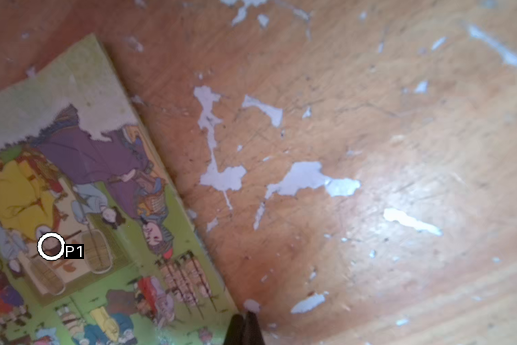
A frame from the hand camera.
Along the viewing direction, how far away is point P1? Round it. about 10 centimetres
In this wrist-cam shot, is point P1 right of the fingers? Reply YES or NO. NO
